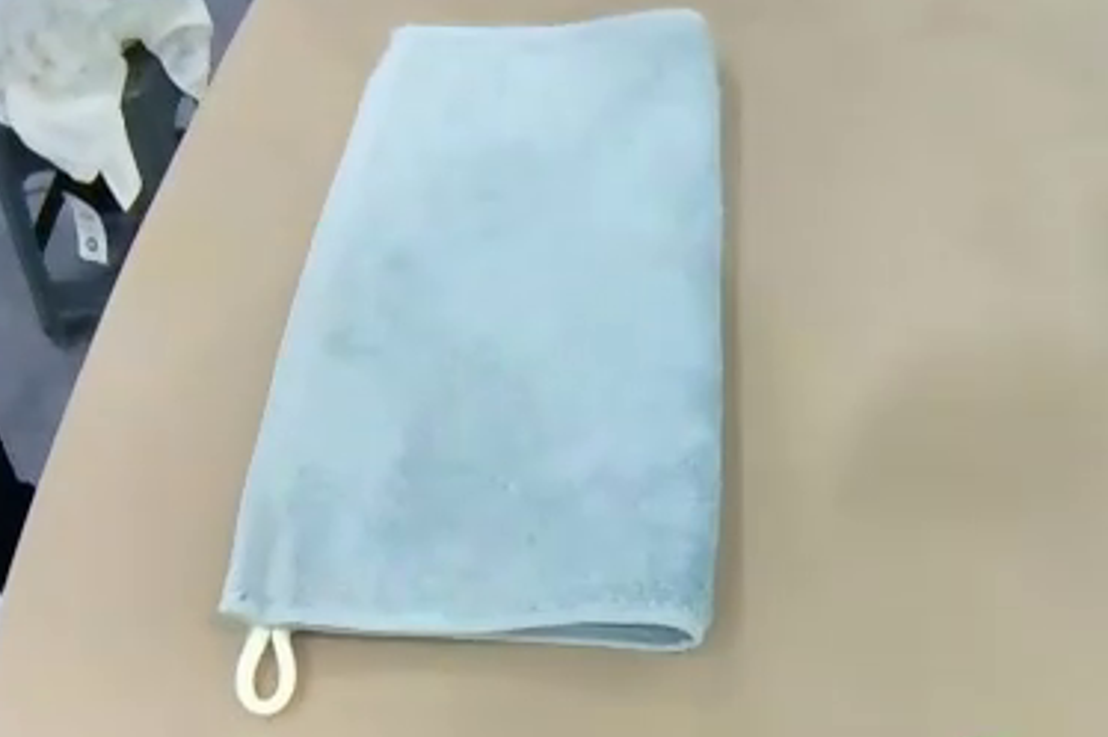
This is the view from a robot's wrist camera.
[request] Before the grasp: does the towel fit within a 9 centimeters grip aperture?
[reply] No.
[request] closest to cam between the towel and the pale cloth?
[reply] The towel.
